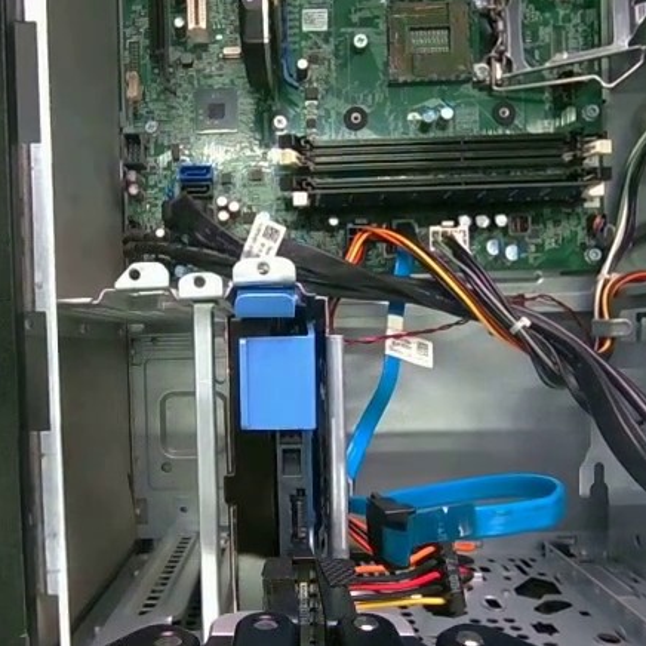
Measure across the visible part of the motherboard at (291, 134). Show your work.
True span ≈ 23.9 cm
Edge pixels: (123, 134), (602, 134)
Span in pixels = 602 − 123 = 479 px
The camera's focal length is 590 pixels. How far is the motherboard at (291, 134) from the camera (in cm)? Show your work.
Distance = focal length × true span / span in pixels = 590 × 23.9 / 479 = 29.4 cm
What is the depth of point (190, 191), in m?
0.297
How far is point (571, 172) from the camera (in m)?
0.288
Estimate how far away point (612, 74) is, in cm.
28.8
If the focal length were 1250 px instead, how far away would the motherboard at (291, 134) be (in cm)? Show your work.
Distance = focal length × true span / span in pixels = 1250 × 23.9 / 479 = 62.4 cm
